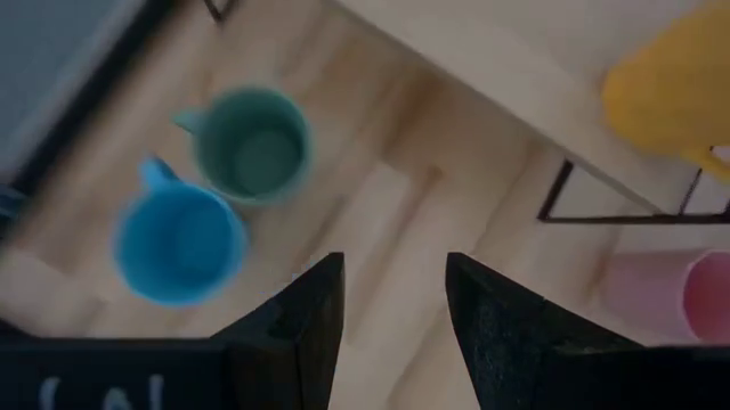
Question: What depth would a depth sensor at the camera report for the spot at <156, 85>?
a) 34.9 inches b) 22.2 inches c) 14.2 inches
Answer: c

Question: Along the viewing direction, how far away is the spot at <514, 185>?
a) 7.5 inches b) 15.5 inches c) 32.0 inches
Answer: b

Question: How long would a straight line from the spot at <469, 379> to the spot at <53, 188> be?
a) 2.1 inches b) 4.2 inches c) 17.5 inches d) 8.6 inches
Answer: c

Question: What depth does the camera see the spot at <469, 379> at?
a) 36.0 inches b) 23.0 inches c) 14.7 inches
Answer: c

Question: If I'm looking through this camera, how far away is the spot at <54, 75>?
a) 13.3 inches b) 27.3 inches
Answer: a

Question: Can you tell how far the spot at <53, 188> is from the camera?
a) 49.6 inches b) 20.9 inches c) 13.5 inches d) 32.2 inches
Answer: c

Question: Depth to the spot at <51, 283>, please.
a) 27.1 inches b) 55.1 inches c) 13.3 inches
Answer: c

